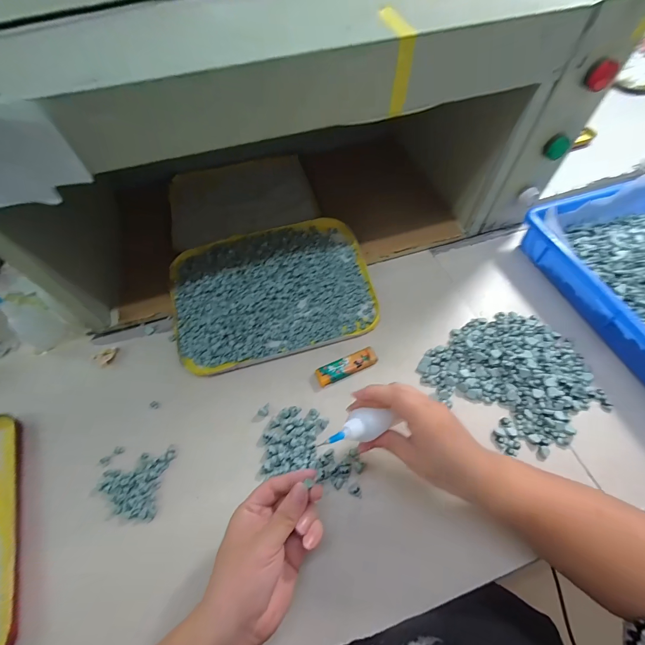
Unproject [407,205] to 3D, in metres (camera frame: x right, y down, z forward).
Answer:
(0.146, -0.201, 0.545)

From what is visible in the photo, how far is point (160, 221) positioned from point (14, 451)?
1.216ft

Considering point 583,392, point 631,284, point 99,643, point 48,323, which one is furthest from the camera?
point 48,323

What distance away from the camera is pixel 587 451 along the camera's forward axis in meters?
0.355

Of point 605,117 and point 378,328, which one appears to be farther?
point 605,117

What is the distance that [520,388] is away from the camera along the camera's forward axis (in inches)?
14.93

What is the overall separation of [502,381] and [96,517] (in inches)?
18.75

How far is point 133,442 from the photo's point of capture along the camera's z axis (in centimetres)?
36.8

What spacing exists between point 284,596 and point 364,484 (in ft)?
0.398

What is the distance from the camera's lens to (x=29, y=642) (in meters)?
0.282

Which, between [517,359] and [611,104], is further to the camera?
[611,104]

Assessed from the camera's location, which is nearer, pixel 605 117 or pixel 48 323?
pixel 48 323

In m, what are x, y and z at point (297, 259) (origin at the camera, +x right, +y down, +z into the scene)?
(-0.038, -0.094, 0.470)

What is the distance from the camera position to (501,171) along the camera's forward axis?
42.8 cm

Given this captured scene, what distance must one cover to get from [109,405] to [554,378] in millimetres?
558

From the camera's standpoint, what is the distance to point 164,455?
358mm

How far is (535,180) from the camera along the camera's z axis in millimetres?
457

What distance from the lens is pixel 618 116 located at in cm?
73.3

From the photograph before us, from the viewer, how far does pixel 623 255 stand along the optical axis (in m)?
0.444

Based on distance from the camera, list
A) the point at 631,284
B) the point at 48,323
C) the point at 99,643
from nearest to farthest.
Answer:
the point at 99,643
the point at 631,284
the point at 48,323

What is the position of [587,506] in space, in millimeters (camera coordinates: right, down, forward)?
(226, 157, 270)

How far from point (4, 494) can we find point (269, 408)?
0.289 m

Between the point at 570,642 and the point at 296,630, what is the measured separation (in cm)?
46.8
